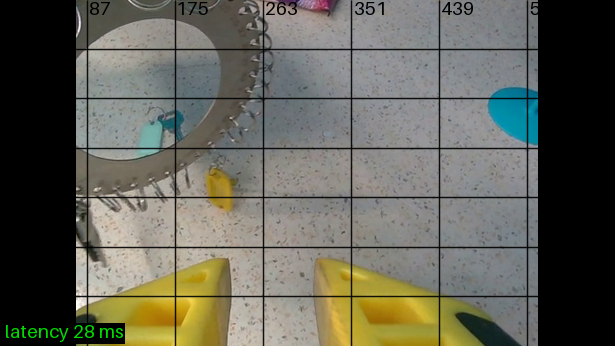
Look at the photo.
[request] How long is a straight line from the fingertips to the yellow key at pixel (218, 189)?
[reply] roughly 19.6cm
